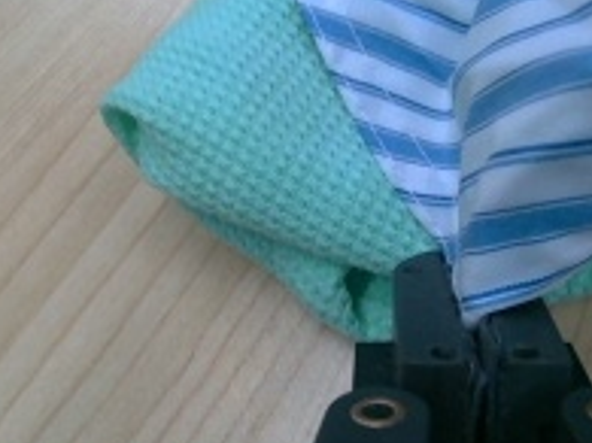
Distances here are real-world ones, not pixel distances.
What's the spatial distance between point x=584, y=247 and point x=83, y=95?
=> 12.2 cm.
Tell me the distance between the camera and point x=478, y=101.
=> 9.0 cm.
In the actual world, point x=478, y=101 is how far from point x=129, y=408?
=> 8.3 cm.
